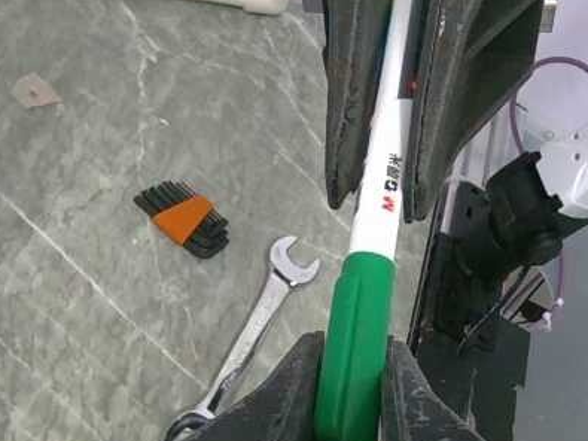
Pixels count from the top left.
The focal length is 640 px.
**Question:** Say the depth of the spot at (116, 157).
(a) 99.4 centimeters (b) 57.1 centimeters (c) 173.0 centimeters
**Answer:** (b) 57.1 centimeters

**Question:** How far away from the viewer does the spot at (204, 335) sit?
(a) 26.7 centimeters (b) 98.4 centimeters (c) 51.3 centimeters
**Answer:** (c) 51.3 centimeters

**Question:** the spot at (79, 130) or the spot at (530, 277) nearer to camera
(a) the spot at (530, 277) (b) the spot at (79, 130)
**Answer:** (b) the spot at (79, 130)

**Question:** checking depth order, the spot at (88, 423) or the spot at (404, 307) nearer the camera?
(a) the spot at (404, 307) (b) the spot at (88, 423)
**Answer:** (b) the spot at (88, 423)

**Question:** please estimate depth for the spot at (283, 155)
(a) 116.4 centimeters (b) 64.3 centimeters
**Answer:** (b) 64.3 centimeters

